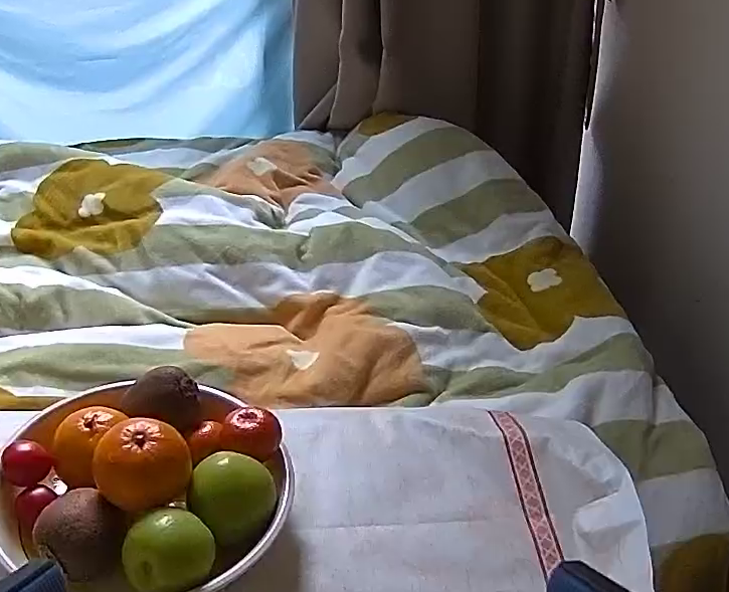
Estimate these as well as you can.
the surface at (284, 154) depth estimate (cm): 140.3
the surface at (686, 444) to the surface at (701, 358) straight line (cm): 41.4
farther from camera (the surface at (221, 221) vs the surface at (391, 50)): surface at (391, 50)
the surface at (221, 221) distance from the surface at (643, 372) (cm): 61.6
the surface at (701, 358) behind the surface at (686, 444) (depth) (cm): 36.2
distance from camera to the surface at (380, 235) (cm): 109.4
range the surface at (284, 154) to the surface at (380, 235) (cm): 39.8
